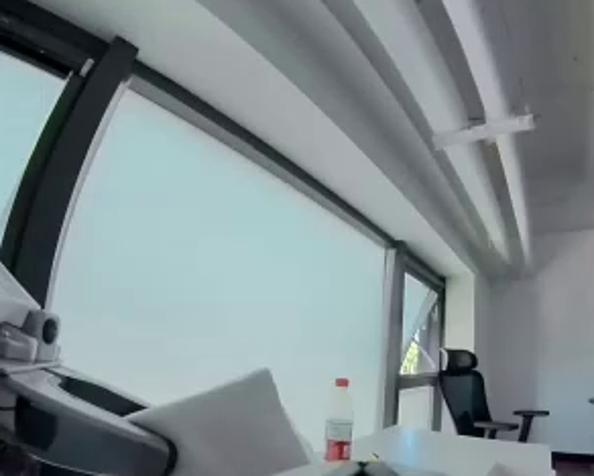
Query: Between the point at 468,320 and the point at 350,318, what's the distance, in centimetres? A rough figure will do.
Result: 130 centimetres
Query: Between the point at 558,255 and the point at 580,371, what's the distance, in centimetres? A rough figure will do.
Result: 126 centimetres
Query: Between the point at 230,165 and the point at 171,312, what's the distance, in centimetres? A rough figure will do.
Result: 55 centimetres
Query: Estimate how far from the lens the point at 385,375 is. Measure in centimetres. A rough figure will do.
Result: 160 centimetres
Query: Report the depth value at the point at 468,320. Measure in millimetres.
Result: 2163 millimetres
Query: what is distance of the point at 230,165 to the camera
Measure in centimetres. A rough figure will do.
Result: 115 centimetres
